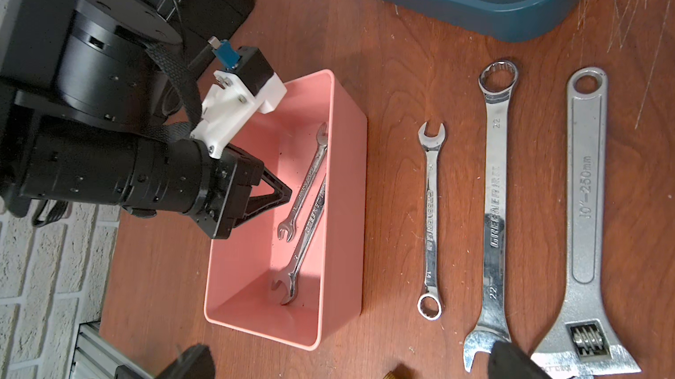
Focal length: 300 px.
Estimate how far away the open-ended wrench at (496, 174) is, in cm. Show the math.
Physical span ≈ 24.2 cm
Edges: (486, 352), (503, 60)
Span in the image = √((503 - 486)² + (352 - 60)²) = 292 px
Distance = focal length × physical span / span in the image = 300 × 24.2 / 292 = 24.9 cm
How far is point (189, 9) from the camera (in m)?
0.455
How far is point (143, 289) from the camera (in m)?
0.557
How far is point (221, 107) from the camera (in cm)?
26.2
